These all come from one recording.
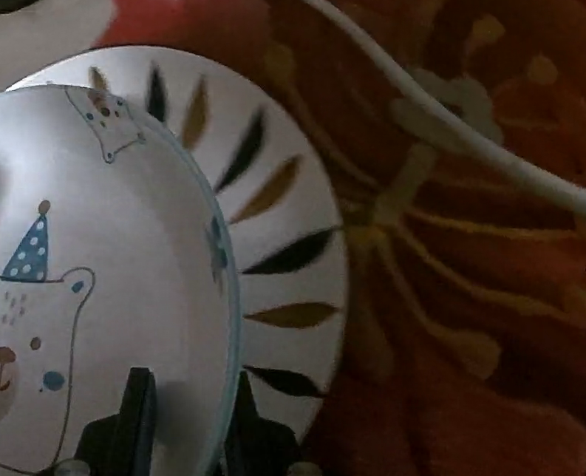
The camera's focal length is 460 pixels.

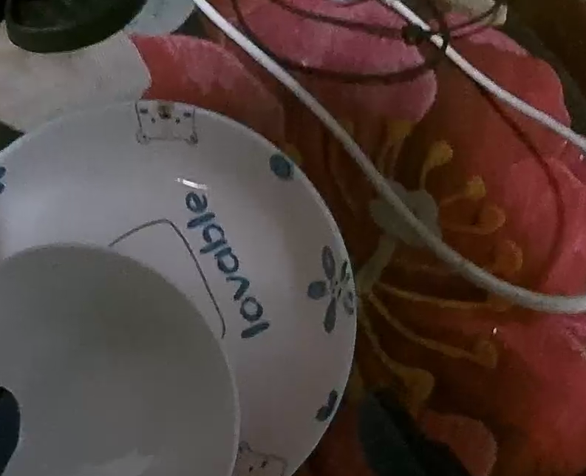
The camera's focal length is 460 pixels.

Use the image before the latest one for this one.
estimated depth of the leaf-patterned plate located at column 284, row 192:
15 cm.
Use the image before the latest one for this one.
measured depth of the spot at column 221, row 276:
11 cm.
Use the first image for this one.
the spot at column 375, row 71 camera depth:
19 cm.
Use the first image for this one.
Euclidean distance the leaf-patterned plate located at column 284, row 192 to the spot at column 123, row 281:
6 cm.
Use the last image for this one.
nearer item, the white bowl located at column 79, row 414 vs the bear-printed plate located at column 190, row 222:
The white bowl.
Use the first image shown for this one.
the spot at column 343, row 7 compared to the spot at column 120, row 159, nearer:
The spot at column 120, row 159.
